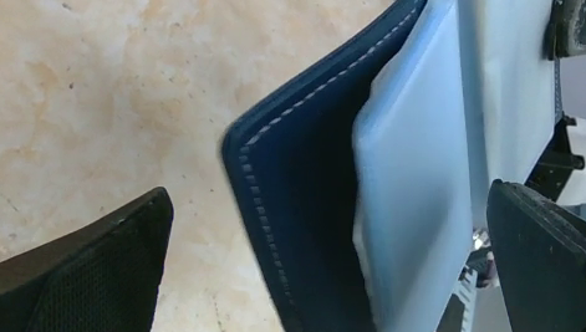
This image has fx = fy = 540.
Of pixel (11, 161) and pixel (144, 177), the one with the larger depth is pixel (144, 177).
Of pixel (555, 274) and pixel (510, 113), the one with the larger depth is pixel (510, 113).
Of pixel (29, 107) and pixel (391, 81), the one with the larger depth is pixel (29, 107).
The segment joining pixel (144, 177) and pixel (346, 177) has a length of ten inches.
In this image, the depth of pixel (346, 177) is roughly four inches.
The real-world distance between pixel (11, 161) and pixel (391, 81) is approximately ten inches.
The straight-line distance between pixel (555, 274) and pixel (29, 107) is twelve inches.
